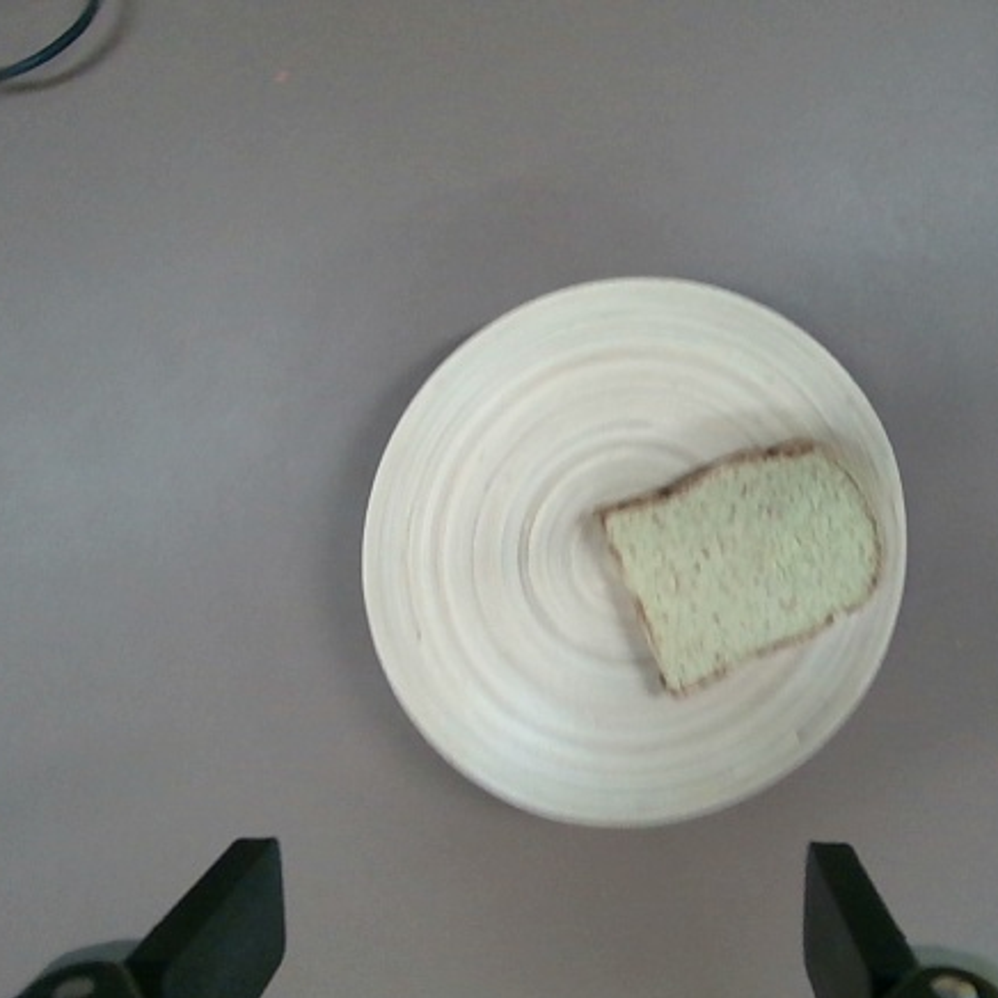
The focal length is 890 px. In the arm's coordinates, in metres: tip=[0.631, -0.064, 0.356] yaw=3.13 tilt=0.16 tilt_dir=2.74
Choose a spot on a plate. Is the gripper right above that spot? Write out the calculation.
Plate: pixel (488, 573)
Going straight down, the gripper lands at: (490, 582)
Error right in the picture ≈ -0.001 m
Error up in the picture ≈ 0.005 m
Picture right, in the arm's axes = (cos(yaw), sin(yaw)) = (cos(3.13), sin(3.13)) = (-1.000, 0.012)
Picture up, in the arm's axes = (-sin(yaw), cos(yaw)) = (-0.012, -1.000)
Move = error right · picture right + error up · picture up = -0.001 · (-1.000, 0.012) + 0.005 · (-0.012, -1.000) = (0.001, -0.005) m
Goal = tip + move = (0.631, -0.064) + (0.001, -0.005) = (0.632, -0.069) m
Length of the move = √(0.001² + (-0.005)²) = 0.005 m
Lined up (within 0.02 m)? 0.005 < 0.02, so yes
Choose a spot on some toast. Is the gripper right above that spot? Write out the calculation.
Toast: pixel (742, 564)
Going straight down, the gripper lands at: (490, 582)
Error right in the picture ≈ 0.140 m
Error up in the picture ≈ 0.008 m
Picture right, in the arm's axes = (cos(yaw), sin(yaw)) = (cos(3.13), sin(3.13)) = (-1.000, 0.012)
Picture up, in the arm's axes = (-sin(yaw), cos(yaw)) = (-0.012, -1.000)
Move = error right · picture right + error up · picture up = 0.140 · (-1.000, 0.012) + 0.008 · (-0.012, -1.000) = (-0.140, -0.006) m
Goal = tip + move = (0.631, -0.064) + (-0.140, -0.006) = (0.491, -0.070) m
Length of the move = √((-0.140)² + (-0.006)²) = 0.140 m
Lined up (within 0.02 m)? 0.140 ≥ 0.02, so no
